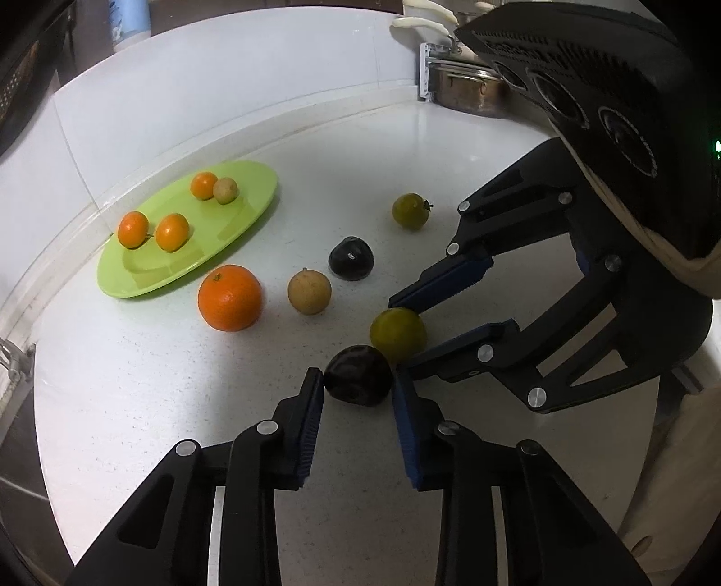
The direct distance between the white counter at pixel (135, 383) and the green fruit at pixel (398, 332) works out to 0.173 m.
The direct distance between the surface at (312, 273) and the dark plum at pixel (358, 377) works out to 0.069 m.
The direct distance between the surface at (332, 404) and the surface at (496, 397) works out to 0.084 m.
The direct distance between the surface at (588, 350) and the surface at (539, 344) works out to 0.019 m.
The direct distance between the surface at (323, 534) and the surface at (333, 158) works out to 0.355 m.
